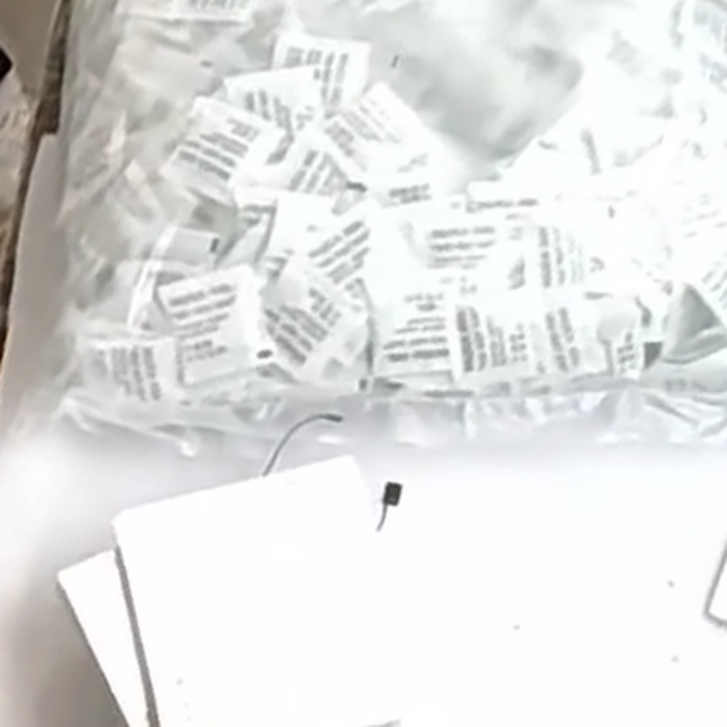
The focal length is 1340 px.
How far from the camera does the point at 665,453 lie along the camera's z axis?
0.601 meters

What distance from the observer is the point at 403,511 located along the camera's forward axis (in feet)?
1.886

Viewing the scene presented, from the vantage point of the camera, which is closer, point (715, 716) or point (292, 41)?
point (715, 716)

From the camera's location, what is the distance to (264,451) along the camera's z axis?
57.2 cm

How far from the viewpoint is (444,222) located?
57.8cm

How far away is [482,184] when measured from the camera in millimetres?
586

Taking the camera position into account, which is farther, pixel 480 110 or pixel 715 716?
pixel 480 110

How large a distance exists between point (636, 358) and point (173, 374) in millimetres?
203

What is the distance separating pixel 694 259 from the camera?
0.592 meters

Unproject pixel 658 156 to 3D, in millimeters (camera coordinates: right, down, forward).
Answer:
(133, -93, 613)

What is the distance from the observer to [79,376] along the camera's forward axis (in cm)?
56.5

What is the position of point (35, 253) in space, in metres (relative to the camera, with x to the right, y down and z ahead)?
(-0.154, -0.051, 0.643)

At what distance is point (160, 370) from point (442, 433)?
125mm

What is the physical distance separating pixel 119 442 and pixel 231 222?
0.104 m

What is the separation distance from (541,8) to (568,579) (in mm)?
283

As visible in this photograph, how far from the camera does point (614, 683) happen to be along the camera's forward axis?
55.0cm

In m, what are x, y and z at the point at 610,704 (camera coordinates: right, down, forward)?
(0.102, 0.141, 0.546)

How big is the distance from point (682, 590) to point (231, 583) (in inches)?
7.83

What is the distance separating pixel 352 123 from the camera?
0.594 metres

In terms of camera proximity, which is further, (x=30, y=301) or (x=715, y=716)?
(x=30, y=301)

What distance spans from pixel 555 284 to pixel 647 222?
0.052 meters
